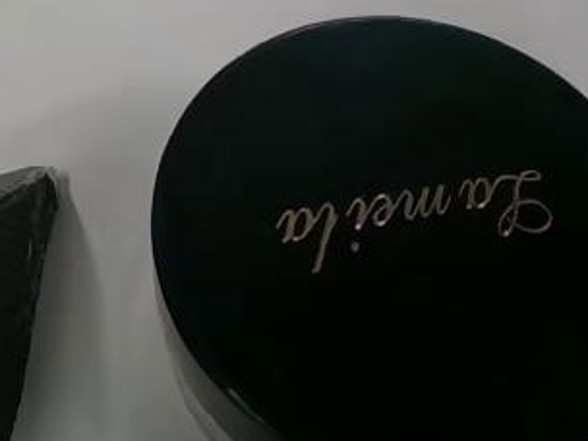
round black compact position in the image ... x=399, y=254
